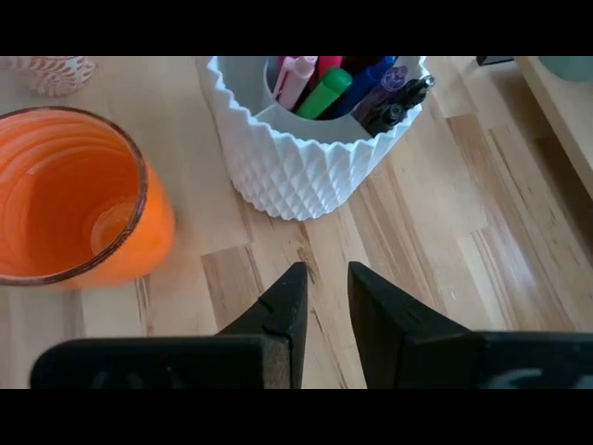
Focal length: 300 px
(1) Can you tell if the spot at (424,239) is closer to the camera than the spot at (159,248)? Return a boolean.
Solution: False
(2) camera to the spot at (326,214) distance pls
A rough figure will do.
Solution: About 10 inches
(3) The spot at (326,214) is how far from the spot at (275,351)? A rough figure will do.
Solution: About 9 inches
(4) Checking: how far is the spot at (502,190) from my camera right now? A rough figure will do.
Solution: About 12 inches
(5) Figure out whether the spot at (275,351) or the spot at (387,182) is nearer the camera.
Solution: The spot at (275,351)
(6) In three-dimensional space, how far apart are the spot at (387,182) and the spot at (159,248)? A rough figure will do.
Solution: About 8 inches
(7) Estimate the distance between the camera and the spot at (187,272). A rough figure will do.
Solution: About 9 inches
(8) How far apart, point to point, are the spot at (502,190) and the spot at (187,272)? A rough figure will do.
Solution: About 12 inches
